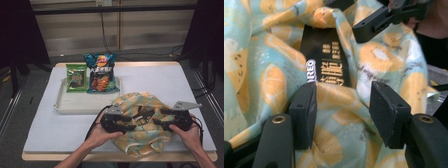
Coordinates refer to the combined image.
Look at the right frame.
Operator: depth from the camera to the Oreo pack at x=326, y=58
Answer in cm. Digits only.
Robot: 15.9
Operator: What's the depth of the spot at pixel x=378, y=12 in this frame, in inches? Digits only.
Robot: 5.9
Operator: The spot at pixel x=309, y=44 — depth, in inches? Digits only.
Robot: 6.6
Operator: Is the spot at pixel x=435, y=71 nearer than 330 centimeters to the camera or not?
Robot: Yes.
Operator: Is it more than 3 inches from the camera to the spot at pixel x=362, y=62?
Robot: Yes.
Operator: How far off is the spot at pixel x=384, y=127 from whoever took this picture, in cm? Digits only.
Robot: 7.9
